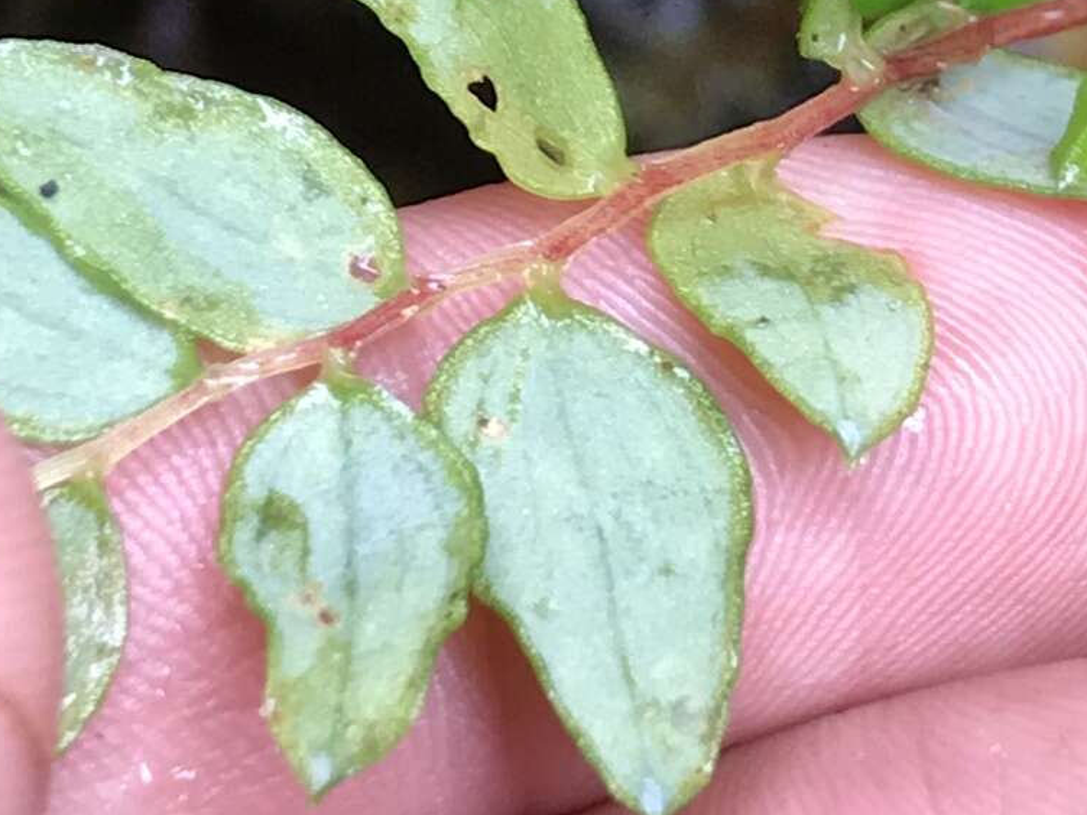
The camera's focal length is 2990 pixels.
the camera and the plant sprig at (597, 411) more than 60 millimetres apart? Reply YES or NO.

YES.

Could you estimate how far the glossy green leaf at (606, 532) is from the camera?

99 millimetres.

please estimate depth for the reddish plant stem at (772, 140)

109 millimetres.

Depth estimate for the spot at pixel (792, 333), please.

102 millimetres.

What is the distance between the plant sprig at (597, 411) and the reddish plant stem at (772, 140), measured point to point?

13 millimetres.

